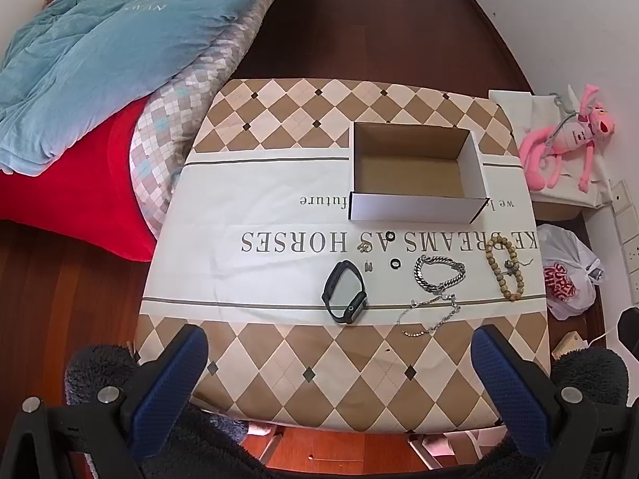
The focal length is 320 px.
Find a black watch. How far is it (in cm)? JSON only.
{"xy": [359, 301], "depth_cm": 37.6}
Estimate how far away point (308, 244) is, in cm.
42.5
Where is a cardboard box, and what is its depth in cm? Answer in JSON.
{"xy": [411, 174], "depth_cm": 47.2}
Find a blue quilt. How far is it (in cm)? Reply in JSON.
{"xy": [144, 13], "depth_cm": 44.3}
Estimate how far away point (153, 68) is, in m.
0.471
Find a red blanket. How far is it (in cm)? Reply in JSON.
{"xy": [83, 197], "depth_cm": 51.8}
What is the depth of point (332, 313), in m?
0.386
